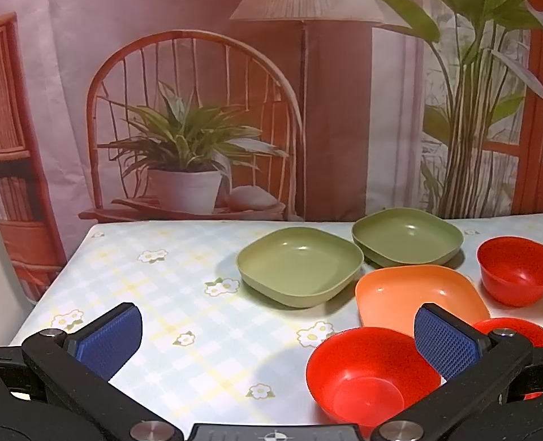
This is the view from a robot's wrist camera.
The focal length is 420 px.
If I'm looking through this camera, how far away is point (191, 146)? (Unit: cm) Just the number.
73.3
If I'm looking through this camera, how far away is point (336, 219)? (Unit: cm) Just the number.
78.0
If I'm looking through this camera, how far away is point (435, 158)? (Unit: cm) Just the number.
69.5
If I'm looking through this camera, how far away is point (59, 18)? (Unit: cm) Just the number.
64.1
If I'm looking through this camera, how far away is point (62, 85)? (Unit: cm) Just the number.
70.1
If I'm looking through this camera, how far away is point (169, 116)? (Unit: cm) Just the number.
71.3
